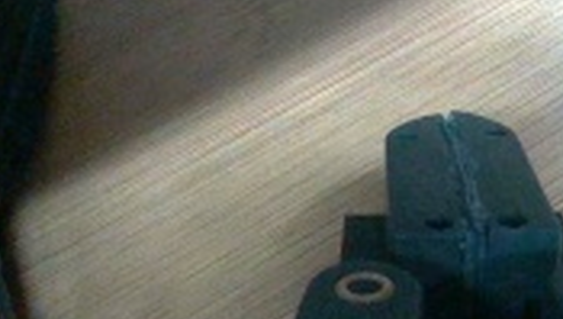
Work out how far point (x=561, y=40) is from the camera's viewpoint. ~12.5 centimeters
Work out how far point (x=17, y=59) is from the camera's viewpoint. ~14.1 centimeters
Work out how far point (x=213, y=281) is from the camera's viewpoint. ~11.6 centimeters
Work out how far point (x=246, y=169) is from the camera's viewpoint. ~12.6 centimeters
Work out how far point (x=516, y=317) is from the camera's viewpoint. ~7.5 centimeters
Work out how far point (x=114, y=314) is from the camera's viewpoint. ~11.7 centimeters
